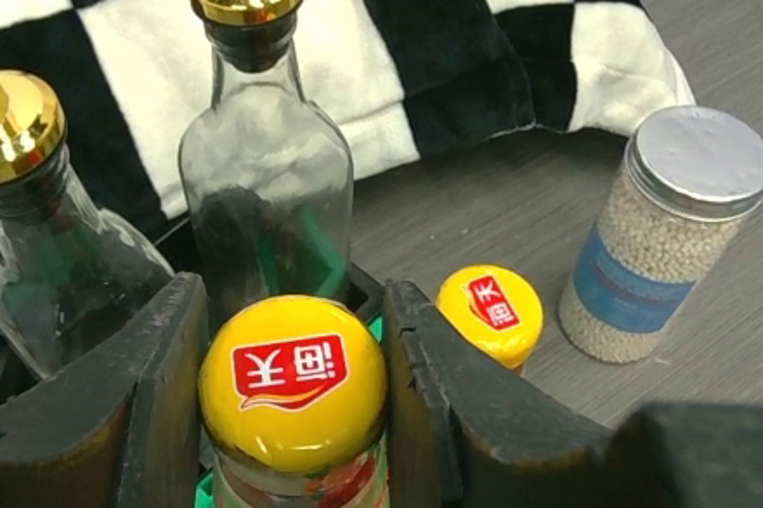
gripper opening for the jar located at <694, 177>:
5.4 cm
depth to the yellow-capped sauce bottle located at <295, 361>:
12.5 cm
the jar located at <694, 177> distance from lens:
31.3 cm
